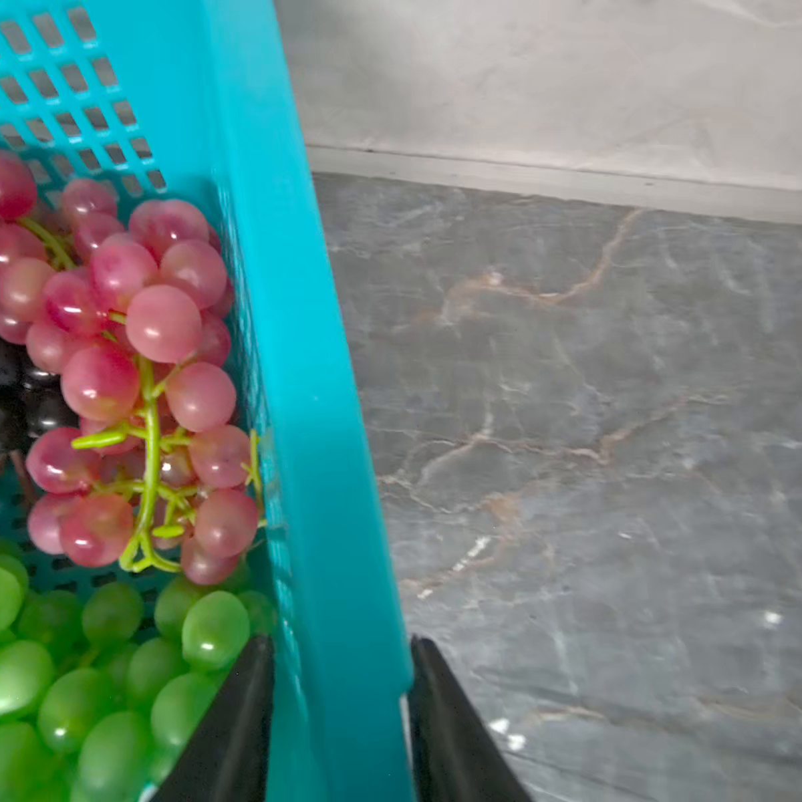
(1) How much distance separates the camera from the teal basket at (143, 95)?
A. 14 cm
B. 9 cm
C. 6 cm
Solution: A
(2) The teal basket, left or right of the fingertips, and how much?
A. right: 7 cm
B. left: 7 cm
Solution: B
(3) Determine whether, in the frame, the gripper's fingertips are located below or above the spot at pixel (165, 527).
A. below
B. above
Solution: A
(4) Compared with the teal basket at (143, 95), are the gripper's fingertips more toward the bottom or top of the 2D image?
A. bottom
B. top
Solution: A
